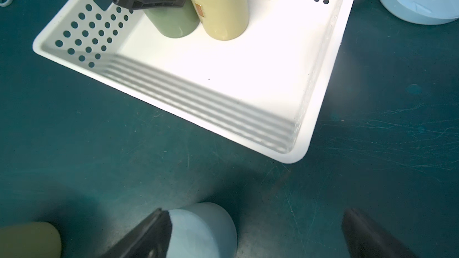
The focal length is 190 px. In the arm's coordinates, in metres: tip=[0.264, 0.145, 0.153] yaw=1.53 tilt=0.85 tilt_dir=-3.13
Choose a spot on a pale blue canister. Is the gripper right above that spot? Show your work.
Pale blue canister: pixel (199, 241)
Going straight down, the gripper lands at: (260, 209)
Offset right in the image ≈ -0.045 m
Offset up in the image ≈ -0.018 m
Image right, in the arm's axes = (cos(yaw), sin(yaw)) = (cos(1.53), sin(1.53)) = (0.041, 0.999)
Image up, in the arm's axes = (-sin(yaw), cos(yaw)) = (-0.999, 0.041)
Move = offset right × image right + offset up × image up = -0.045 × (0.041, 0.999) + (-0.018) × (-0.999, 0.041) = (0.016, -0.046) m
Goal = tip + move = (0.264, 0.145) + (0.016, -0.046) = (0.280, 0.099) m
Distance to move = √(0.016² + (-0.046)²) = 0.049 m
Lined up (within 0.02 m)? 0.049 ≥ 0.02, so no
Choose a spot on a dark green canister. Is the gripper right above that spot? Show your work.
Dark green canister: pixel (174, 22)
Going straight down, the gripper lands at: (260, 209)
Offset right in the image ≈ -0.129 m
Offset up in the image ≈ 0.242 m
Image right, in the arm's axes = (cos(yaw), sin(yaw)) = (cos(1.53), sin(1.53)) = (0.041, 0.999)
Image up, in the arm's axes = (-sin(yaw), cos(yaw)) = (-0.999, 0.041)
Move = offset right × image right + offset up × image up = -0.129 × (0.041, 0.999) + 0.242 × (-0.999, 0.041) = (-0.247, -0.119) m
Goal = tip + move = (0.264, 0.145) + (-0.247, -0.119) = (0.017, 0.026) m
Distance to move = √((-0.247)² + (-0.119)²) = 0.274 m
Lined up (within 0.02 m)? 0.274 ≥ 0.02, so no
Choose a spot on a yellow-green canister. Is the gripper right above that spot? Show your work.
Yellow-green canister: pixel (220, 1)
Going straight down, the gripper lands at: (260, 209)
Offset right in the image ≈ -0.049 m
Offset up in the image ≈ 0.231 m
Image right, in the arm's axes = (cos(yaw), sin(yaw)) = (cos(1.53), sin(1.53)) = (0.041, 0.999)
Image up, in the arm's axes = (-sin(yaw), cos(yaw)) = (-0.999, 0.041)
Move = offset right × image right + offset up × image up = -0.049 × (0.041, 0.999) + 0.231 × (-0.999, 0.041) = (-0.233, -0.039) m
Goal = tip + move = (0.264, 0.145) + (-0.233, -0.039) = (0.031, 0.106) m
Distance to move = √((-0.233)² + (-0.039)²) = 0.236 m
Lined up (within 0.02 m)? 0.236 ≥ 0.02, so no
